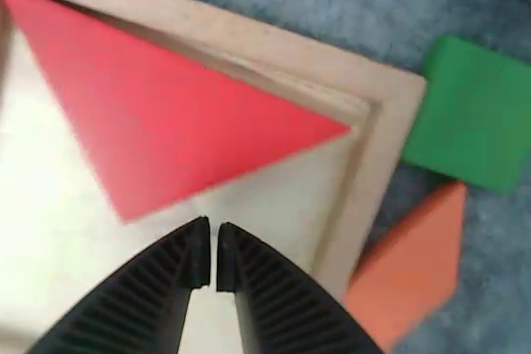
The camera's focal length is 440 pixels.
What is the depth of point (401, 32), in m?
0.128
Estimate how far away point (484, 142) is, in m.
0.126
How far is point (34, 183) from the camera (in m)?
0.129
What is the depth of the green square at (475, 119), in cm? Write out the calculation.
True size ≈ 3.6 cm
Edge pixels: (456, 177), (498, 54)
Size in pixels = √((498 − 456)² + (177 − 54)²) = 130 px
Depth = focal length × true size / size in pixels = 440 × 3.6 / 130 = 12.2 cm
